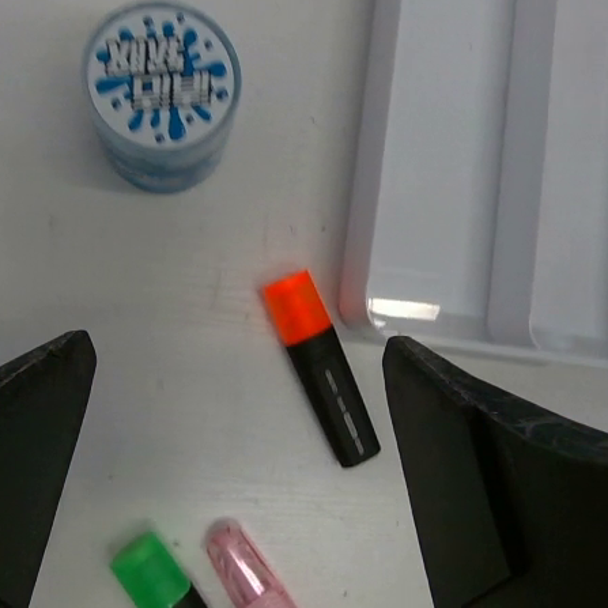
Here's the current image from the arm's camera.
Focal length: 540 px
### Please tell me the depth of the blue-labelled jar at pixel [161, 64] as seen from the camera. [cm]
21.3

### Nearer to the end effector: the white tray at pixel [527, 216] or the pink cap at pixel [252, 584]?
pink cap

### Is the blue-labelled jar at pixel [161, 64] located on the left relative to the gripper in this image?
yes

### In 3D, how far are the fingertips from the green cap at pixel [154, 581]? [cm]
16.4

